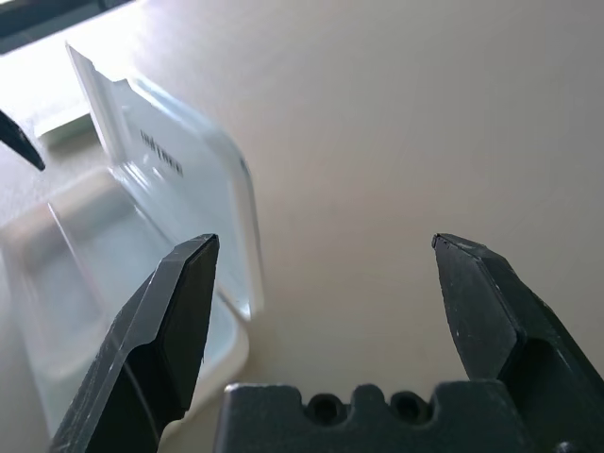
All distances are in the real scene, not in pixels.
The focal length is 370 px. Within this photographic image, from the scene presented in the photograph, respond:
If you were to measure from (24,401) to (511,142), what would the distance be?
34.4 centimetres

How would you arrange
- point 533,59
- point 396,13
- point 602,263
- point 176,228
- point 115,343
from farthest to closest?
point 396,13, point 533,59, point 176,228, point 602,263, point 115,343

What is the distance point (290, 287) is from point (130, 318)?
0.460 feet

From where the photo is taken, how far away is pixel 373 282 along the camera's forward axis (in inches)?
8.25

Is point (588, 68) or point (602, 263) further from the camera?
point (588, 68)

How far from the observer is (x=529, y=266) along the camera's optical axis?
199 millimetres

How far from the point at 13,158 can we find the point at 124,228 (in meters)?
0.209

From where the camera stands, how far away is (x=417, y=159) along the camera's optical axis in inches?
10.80

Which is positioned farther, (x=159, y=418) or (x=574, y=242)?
(x=574, y=242)

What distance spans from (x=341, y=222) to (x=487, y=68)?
231 mm

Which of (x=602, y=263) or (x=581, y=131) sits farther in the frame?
(x=581, y=131)

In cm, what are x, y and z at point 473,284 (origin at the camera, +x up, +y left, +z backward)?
(-1.6, -4.7, -9.8)

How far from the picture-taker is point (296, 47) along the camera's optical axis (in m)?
0.457

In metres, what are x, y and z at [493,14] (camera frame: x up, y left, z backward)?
(0.246, -0.230, -0.430)

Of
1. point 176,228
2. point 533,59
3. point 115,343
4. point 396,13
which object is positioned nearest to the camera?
point 115,343

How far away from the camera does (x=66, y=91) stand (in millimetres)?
479

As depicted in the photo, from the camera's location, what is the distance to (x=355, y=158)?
0.288 meters

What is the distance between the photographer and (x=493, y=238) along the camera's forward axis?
0.216 metres

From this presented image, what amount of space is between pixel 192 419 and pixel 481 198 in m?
0.210

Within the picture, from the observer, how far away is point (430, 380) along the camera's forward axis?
0.169m

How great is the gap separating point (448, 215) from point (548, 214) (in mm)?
57

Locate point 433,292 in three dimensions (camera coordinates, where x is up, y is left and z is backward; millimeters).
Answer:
(-36, -74, -200)

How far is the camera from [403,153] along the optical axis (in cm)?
28.2
